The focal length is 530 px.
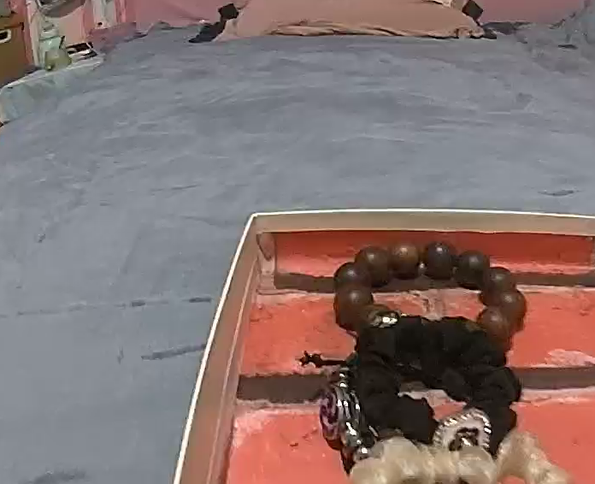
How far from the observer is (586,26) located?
124.2 cm

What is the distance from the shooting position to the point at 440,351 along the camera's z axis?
7.68 inches

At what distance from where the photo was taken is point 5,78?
169.5 cm

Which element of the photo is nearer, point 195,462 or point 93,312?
point 195,462

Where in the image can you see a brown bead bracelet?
[429, 283]

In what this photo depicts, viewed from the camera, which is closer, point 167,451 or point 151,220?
point 167,451

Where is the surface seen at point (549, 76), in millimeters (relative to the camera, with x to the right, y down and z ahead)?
(431, -319, 841)

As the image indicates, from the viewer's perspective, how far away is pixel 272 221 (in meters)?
0.293

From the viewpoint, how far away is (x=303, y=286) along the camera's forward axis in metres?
0.283

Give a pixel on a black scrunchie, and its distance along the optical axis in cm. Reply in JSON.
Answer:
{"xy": [429, 373], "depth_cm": 19.3}

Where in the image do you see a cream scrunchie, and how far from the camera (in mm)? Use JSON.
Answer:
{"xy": [449, 479], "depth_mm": 145}

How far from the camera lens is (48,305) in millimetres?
291

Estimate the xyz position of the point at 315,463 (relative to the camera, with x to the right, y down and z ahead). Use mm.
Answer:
(6, 80, 181)

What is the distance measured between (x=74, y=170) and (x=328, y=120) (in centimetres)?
26.8

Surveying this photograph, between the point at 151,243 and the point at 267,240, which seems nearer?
the point at 267,240

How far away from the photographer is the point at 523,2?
146.0 centimetres

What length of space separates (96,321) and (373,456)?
183 millimetres

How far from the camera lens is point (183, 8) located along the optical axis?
5.253 feet

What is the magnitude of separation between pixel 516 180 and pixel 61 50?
71.47 inches

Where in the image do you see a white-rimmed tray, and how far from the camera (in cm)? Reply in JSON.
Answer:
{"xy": [200, 420], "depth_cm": 16.7}

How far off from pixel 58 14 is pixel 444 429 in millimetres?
2088
